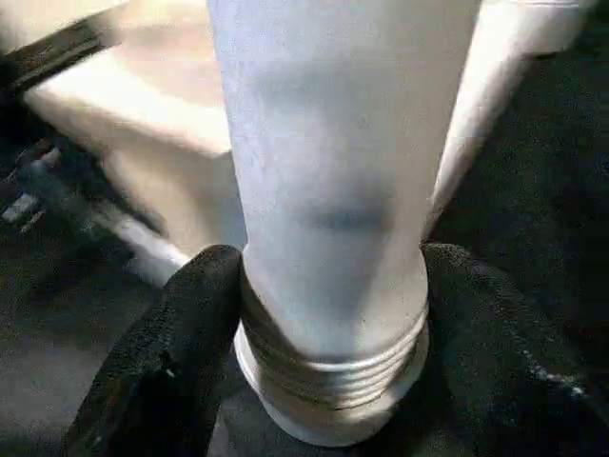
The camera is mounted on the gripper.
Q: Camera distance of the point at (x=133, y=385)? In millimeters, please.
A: The depth is 59 mm.
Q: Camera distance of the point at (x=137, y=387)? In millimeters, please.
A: The depth is 59 mm.
